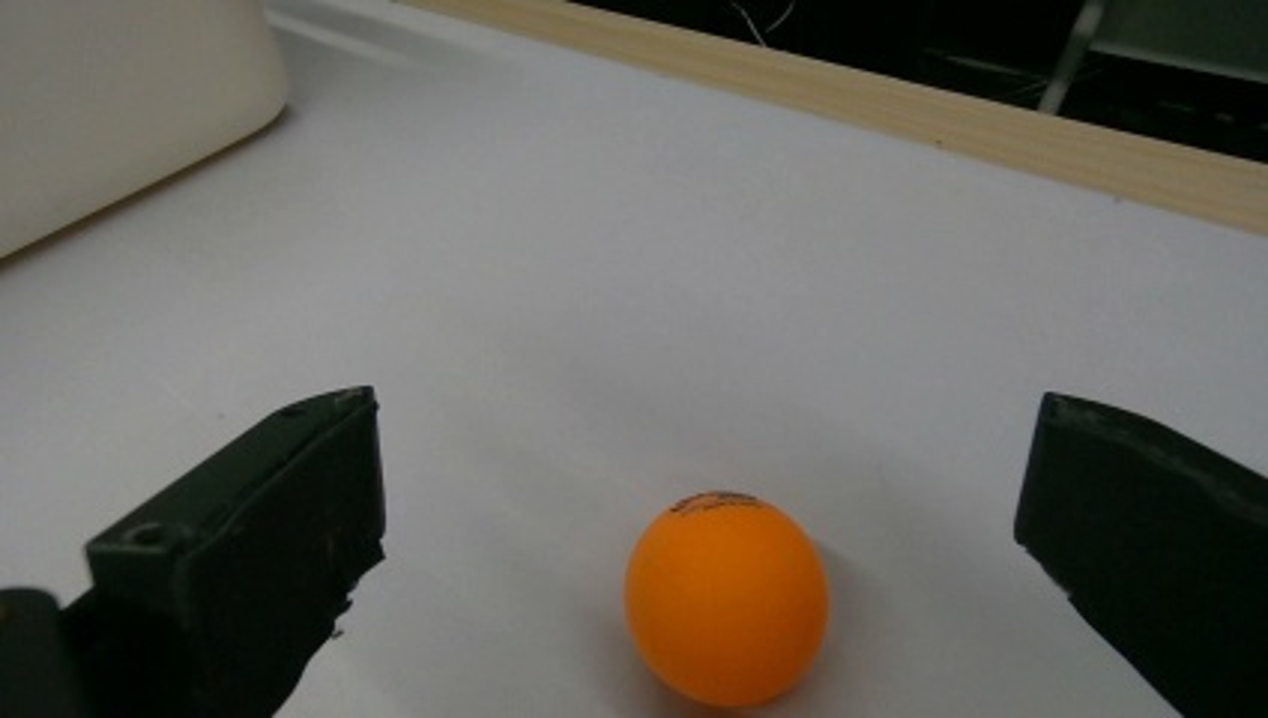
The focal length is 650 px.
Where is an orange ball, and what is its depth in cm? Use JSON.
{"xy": [728, 596], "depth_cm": 11.7}
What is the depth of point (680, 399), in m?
0.186
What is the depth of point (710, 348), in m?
0.197
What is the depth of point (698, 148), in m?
0.271
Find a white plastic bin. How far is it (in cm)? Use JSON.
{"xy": [121, 91], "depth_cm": 23.8}
